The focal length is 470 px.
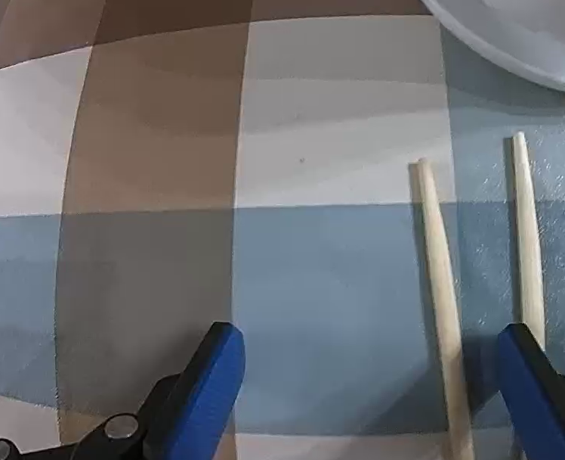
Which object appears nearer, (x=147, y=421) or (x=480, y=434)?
(x=147, y=421)

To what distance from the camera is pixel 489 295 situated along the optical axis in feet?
0.401

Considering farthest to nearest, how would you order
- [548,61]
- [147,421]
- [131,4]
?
[131,4]
[548,61]
[147,421]

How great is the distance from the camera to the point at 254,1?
15.5 cm

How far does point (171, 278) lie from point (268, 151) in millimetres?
48

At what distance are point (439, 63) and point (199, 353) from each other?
113 millimetres

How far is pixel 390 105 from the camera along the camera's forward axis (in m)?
0.138

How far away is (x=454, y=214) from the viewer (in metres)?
0.128

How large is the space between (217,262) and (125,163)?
1.87 inches

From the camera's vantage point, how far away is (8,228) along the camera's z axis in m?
0.155

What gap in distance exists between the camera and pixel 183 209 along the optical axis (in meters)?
0.143

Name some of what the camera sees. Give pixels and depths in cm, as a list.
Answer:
- checked tablecloth (156,127): 15.1 cm

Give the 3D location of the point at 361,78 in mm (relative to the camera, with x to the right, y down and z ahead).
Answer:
(24, -48, 142)

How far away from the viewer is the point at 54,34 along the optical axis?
17.0 cm

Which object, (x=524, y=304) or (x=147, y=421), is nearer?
(x=147, y=421)

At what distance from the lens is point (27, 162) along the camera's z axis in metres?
0.159

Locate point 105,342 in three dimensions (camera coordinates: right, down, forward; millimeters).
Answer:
(-58, 35, 140)

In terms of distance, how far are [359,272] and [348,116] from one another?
48 millimetres
